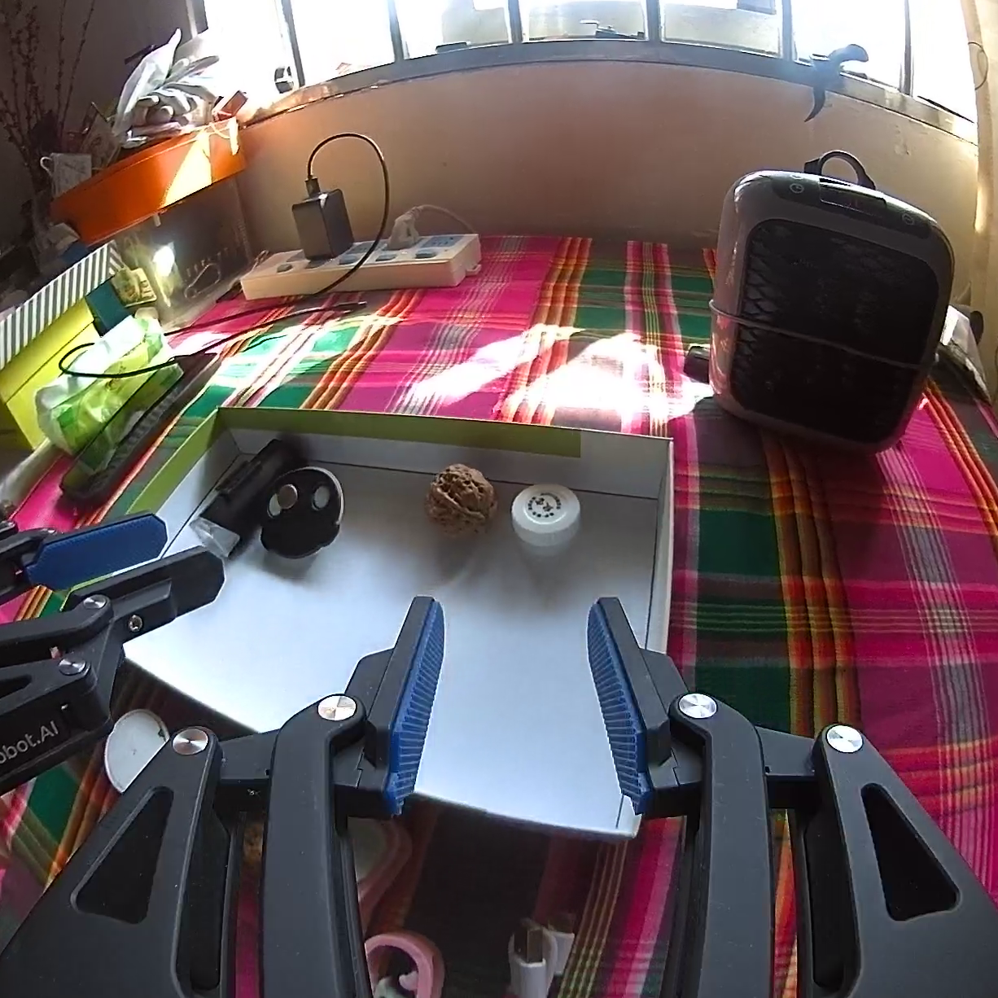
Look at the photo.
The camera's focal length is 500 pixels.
Q: Could you estimate how far the walnut @ 462,500 is from the camera? Measure in cm. Roughly is fine.
A: Depth: 19cm.
Q: For the log: distance between the walnut @ 462,500 and the small heater @ 833,286? Measure in cm. Roughly is fine.
A: Around 18cm, point to point.
Q: open gripper how much for the walnut @ 462,500? Measure in cm. Roughly is fine.
A: 3cm or so.
